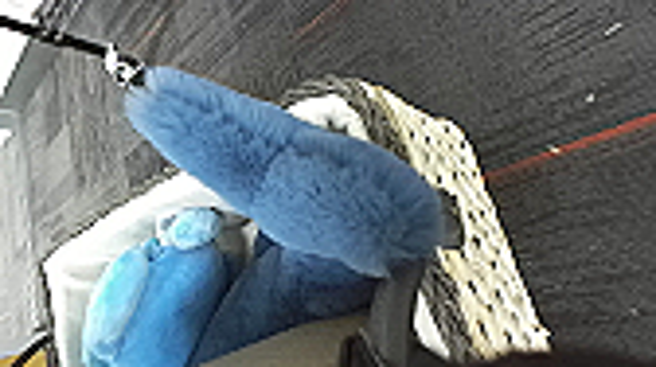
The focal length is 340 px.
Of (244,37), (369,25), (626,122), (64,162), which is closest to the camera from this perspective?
(626,122)

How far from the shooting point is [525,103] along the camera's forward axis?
36.9cm

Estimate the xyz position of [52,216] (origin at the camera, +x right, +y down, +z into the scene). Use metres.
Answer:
(-1.014, 0.115, 1.291)

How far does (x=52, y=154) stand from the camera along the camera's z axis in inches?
51.25

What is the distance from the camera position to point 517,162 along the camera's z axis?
14.69 inches

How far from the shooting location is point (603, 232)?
1.076ft

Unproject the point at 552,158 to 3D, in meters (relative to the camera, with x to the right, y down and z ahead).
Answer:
(0.244, -0.030, 0.354)

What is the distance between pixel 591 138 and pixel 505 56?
0.406 feet

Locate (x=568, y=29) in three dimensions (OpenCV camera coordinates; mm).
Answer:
(254, -160, 344)

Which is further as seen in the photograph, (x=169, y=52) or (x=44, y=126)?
(x=44, y=126)

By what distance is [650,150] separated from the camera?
30.8 centimetres

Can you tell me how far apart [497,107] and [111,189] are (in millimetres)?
1018

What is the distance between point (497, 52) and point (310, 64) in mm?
273

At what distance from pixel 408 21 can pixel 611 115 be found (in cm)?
25.1

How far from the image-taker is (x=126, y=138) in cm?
93.7

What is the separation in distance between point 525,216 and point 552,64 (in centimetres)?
16.3

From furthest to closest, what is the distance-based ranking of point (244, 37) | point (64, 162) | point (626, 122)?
point (64, 162)
point (244, 37)
point (626, 122)

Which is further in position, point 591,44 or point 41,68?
point 41,68

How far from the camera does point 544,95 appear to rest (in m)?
0.358

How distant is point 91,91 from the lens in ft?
3.557

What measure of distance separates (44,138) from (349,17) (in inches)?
56.84

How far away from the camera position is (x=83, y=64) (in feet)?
3.696
